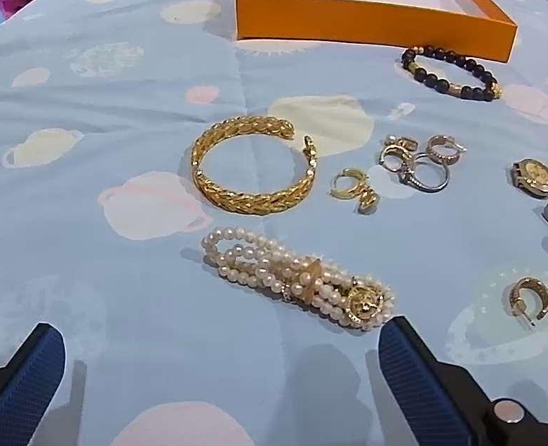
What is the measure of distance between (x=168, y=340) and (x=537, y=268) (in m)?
0.148

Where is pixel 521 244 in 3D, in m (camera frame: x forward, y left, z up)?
(0.166, -0.108, -0.010)

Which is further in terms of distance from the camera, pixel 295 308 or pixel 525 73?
pixel 525 73

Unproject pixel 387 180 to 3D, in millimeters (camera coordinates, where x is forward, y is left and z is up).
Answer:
(192, -52, 19)

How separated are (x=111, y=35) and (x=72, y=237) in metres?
0.200

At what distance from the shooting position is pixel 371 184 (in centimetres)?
18.9

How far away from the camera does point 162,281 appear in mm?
154

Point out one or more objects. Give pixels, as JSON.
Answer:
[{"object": "gold bangle", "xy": [252, 170]}, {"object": "dark bead bracelet", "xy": [449, 73]}, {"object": "pearl bracelet", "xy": [300, 279]}, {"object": "gold hoop earring", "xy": [531, 298]}, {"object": "orange box", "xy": [373, 0]}]

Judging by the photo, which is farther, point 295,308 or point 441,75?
point 441,75

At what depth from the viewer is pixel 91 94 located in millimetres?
237

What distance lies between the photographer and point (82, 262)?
0.157 meters

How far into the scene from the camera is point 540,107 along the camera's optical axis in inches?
9.47

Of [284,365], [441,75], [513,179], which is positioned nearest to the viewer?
[284,365]

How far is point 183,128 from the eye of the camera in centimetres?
21.5

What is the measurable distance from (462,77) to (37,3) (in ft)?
1.361

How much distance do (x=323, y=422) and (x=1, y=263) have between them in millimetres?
139

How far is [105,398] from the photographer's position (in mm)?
123

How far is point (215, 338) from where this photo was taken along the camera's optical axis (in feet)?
0.458
